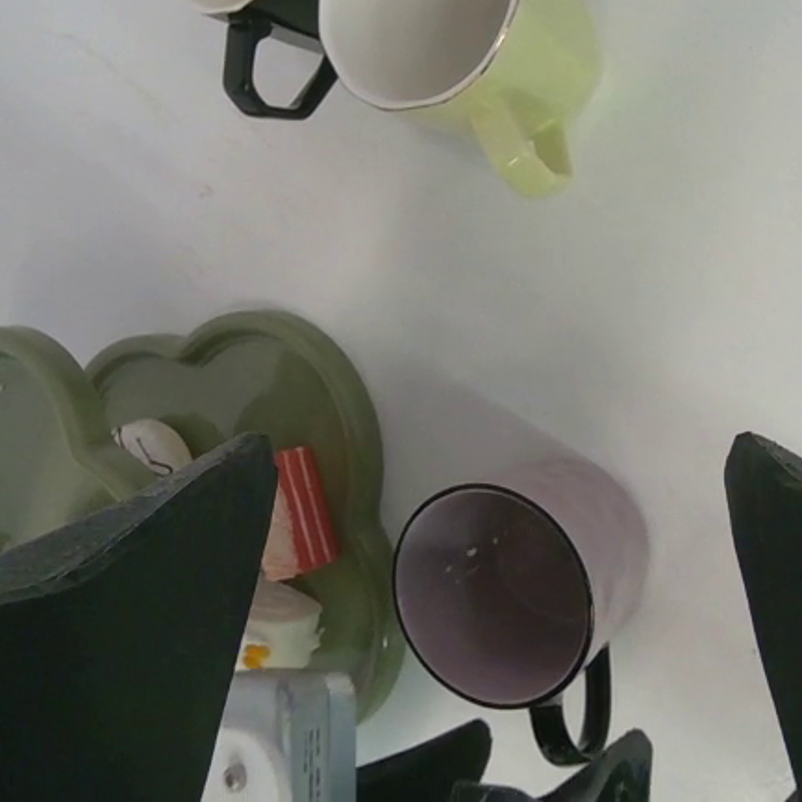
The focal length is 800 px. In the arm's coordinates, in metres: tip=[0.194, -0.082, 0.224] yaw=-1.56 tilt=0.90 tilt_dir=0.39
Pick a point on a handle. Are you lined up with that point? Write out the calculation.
Handle: pixel (597, 699)
Where the gripper would land if lowered vertically: (721, 359)
Gap right in the image ≈ -0.053 m
Gap up in the image ≈ -0.164 m
Image right, in the arm's axes = (cos(yaw), sin(yaw)) = (cos(-1.56), sin(-1.56)) = (0.011, -1.000)
Image up, in the arm's axes = (-sin(yaw), cos(yaw)) = (1.000, 0.011)
Move = gap right · image right + gap up · image up = -0.053 · (0.011, -1.000) + (-0.164) · (1.000, 0.011) = (-0.165, 0.051) m
Goal = tip + move = (0.194, -0.082) + (-0.165, 0.051) = (0.029, -0.031) m
Distance to move = √((-0.165)² + 0.051²) = 0.173 m
Lined up (within 0.02 m)? 0.173 ≥ 0.02, so no
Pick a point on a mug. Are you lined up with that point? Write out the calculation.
Mug: pixel (521, 560)
Where the gripper would land if lowered vertically: (721, 359)
Gap right in the image ≈ -0.093 m
Gap up in the image ≈ -0.101 m
Image right, in the arm's axes = (cos(yaw), sin(yaw)) = (cos(-1.56), sin(-1.56)) = (0.011, -1.000)
Image up, in the arm's axes = (-sin(yaw), cos(yaw)) = (1.000, 0.011)
Move = gap right · image right + gap up · image up = -0.093 · (0.011, -1.000) + (-0.101) · (1.000, 0.011) = (-0.102, 0.092) m
Goal = tip + move = (0.194, -0.082) + (-0.102, 0.092) = (0.092, 0.010) m
Distance to move = √((-0.102)² + 0.092²) = 0.137 m
Lined up (within 0.02 m)? 0.137 ≥ 0.02, so no
